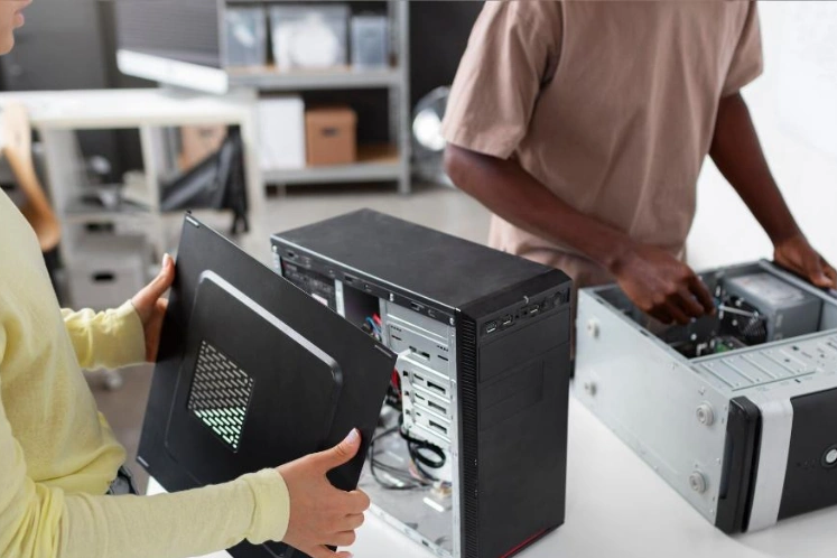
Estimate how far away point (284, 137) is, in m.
4.44
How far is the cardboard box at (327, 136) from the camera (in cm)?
449.6
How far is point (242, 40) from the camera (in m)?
4.29
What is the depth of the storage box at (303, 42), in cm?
428.9
